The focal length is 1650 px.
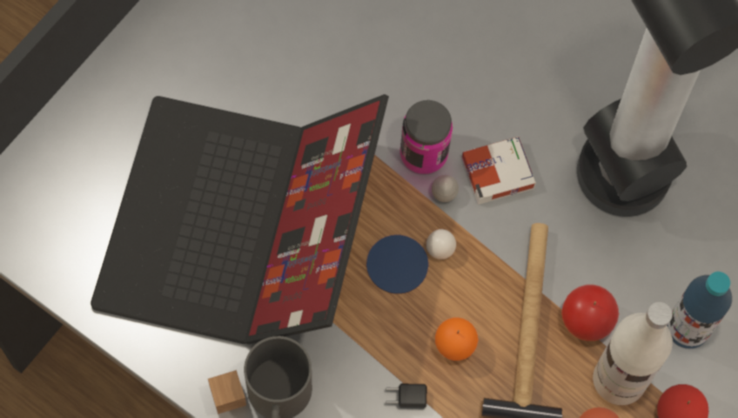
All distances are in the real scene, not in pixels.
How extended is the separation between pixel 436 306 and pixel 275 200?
0.924 feet

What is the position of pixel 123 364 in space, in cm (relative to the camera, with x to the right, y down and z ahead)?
(-34.6, 21.9, 232.2)

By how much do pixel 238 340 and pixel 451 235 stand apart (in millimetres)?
339

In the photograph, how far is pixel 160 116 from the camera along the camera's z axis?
245.0 cm

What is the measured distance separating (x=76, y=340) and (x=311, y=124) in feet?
2.998

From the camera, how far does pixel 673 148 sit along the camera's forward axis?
2311mm

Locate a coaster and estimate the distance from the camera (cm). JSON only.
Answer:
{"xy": [397, 264], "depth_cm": 238.1}

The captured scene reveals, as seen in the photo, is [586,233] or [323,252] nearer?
[323,252]

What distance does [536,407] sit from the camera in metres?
2.287

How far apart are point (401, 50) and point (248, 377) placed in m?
0.570

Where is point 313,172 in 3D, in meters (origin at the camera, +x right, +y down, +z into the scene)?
(-0.079, -0.052, 2.358)

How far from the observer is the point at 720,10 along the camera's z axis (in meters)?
1.907

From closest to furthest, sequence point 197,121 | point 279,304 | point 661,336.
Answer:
point 661,336
point 279,304
point 197,121

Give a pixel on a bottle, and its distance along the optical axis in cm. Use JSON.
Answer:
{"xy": [701, 310], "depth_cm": 221.3}

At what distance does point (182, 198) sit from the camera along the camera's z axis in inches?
94.57

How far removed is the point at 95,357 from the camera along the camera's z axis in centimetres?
310.4

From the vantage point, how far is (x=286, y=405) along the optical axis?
222.8cm

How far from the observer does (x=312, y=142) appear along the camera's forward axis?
7.870ft

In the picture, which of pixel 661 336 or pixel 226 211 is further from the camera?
pixel 226 211
